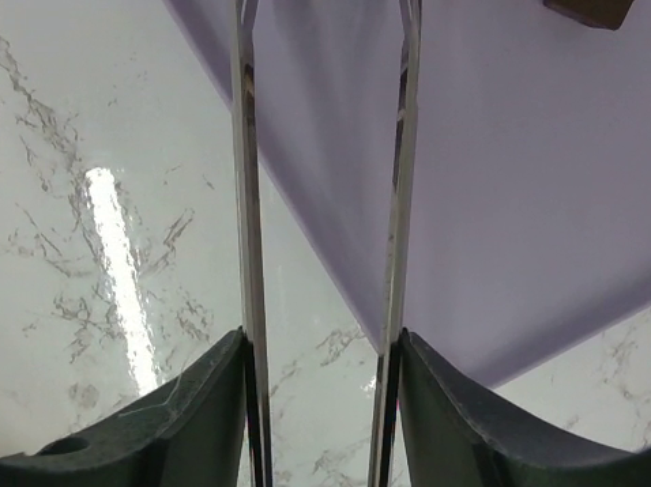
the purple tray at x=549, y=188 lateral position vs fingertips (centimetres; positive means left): -9.2
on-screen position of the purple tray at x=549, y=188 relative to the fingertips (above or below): above
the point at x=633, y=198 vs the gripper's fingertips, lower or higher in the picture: higher
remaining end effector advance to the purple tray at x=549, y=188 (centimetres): 8.4
